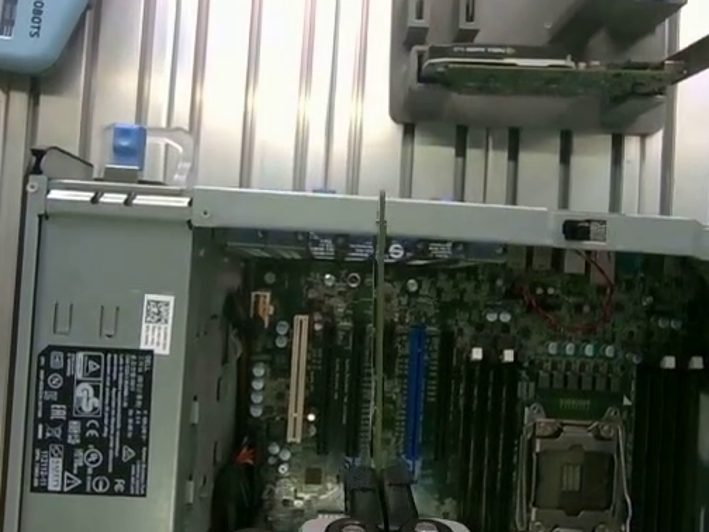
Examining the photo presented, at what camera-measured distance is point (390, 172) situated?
41.3cm

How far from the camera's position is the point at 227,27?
1.352 feet

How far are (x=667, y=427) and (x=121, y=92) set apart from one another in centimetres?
46.3

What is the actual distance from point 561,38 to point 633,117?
0.260 ft

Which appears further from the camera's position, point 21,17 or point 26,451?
point 21,17

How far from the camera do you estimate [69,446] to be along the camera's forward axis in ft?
0.770

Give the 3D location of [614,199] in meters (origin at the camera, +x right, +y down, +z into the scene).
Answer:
(0.196, -0.050, 0.420)

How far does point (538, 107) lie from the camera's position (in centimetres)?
41.3

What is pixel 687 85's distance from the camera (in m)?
0.427

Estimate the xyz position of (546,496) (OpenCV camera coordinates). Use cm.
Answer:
(13.5, 16.2, 38.5)

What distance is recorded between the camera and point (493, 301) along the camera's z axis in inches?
15.44

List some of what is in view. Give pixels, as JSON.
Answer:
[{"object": "ram", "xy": [381, 314]}]

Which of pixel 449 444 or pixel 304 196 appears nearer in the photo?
pixel 304 196

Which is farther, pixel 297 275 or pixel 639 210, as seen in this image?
pixel 639 210

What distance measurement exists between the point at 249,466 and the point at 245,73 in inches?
10.93

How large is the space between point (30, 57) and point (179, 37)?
4.00 inches

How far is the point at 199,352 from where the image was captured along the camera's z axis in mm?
268

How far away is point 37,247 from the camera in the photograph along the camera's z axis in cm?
23.6
